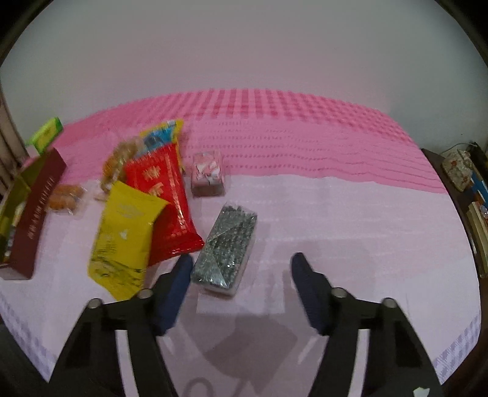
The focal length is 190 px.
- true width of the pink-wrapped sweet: 32 millimetres
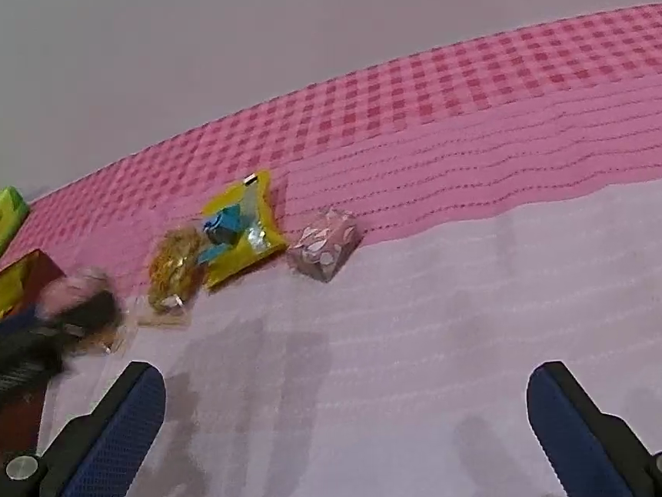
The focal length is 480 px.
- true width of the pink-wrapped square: 50 millimetres
